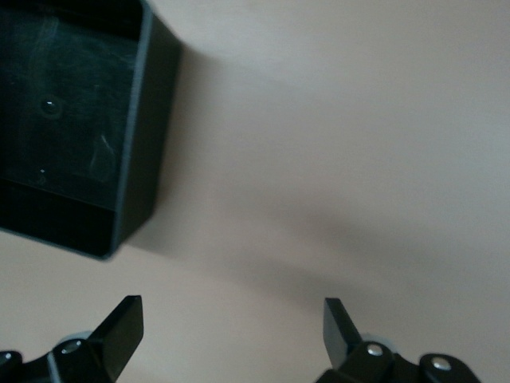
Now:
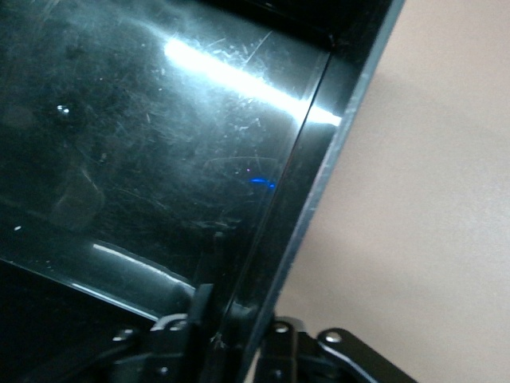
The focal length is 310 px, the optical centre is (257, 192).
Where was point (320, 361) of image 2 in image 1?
on the gripper
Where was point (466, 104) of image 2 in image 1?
[258, 68]
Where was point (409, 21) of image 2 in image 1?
[219, 23]
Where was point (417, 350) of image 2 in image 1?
[254, 213]
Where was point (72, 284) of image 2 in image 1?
[72, 197]
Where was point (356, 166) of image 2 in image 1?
[203, 113]
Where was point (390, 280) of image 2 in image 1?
[233, 175]
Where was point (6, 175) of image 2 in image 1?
[29, 144]
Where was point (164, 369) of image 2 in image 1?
on the gripper
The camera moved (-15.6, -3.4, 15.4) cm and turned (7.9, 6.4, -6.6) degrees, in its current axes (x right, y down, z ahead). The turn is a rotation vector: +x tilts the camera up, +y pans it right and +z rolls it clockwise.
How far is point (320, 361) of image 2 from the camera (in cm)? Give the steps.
Same point in image 1: it moves with the camera, so can't triangulate
Depth by eye: about 10.5 cm
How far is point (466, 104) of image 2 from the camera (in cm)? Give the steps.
Same point in image 1: (258, 68)
Lens distortion: small
With the camera's turn undone = (258, 68) rotated by (-7.9, -6.4, 6.6) degrees = (235, 114)
Parallax in x = 235 - 466 = -231 px
Pixels from centre = 235 - 257 = -22 px
Depth = (focal length * move right - pixels from centre * move ahead) / parallax = (310 * (-15.6) - (-22) * 15.4) / (-231) = (-4836 - (-338.8)) / (-231) = -4497.2 / (-231) = 19.5 cm
